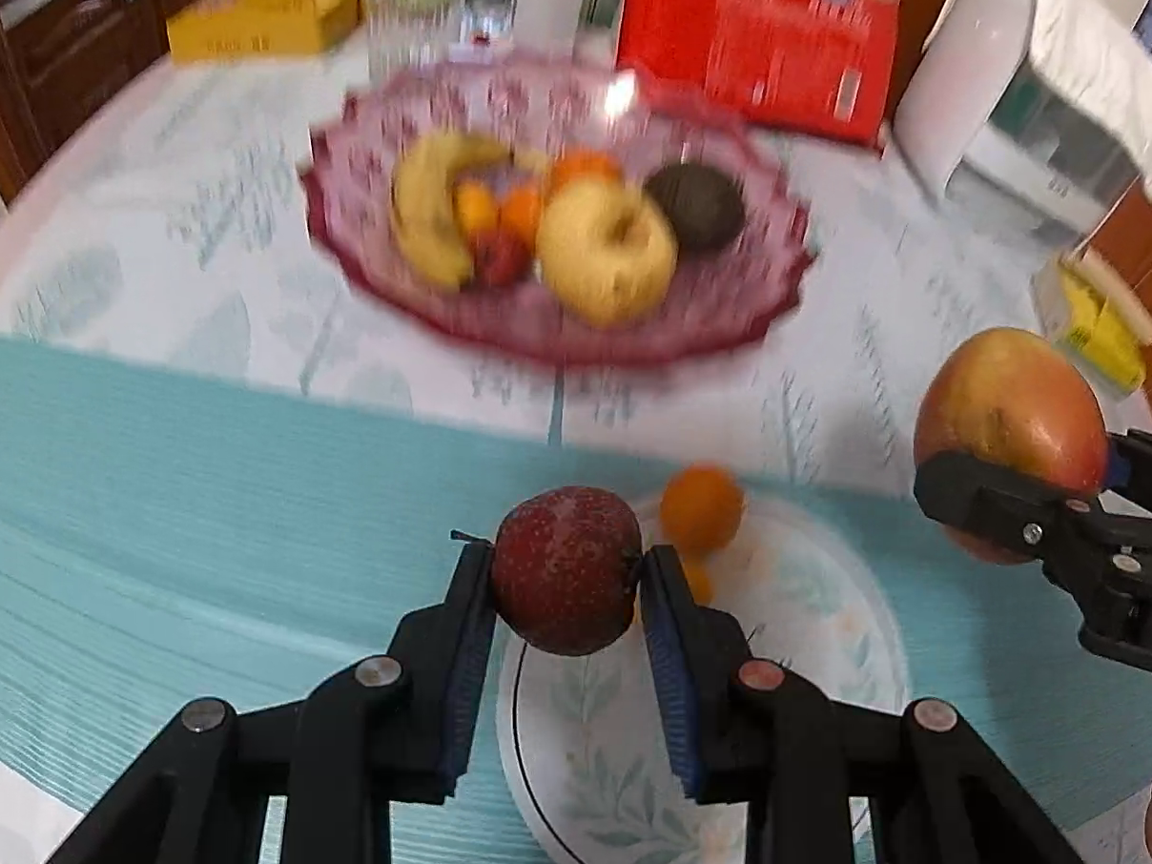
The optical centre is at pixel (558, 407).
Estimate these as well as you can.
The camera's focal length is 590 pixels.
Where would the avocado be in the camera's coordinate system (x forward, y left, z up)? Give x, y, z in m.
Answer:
(0.286, -0.072, 0.109)
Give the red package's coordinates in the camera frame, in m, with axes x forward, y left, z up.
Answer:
(0.393, -0.162, 0.314)
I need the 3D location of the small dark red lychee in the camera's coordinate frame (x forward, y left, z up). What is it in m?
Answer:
(0.102, -0.001, -0.027)
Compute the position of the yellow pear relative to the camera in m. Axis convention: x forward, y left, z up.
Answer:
(0.263, -0.022, 0.076)
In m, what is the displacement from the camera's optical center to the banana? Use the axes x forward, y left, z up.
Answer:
(0.274, 0.066, 0.101)
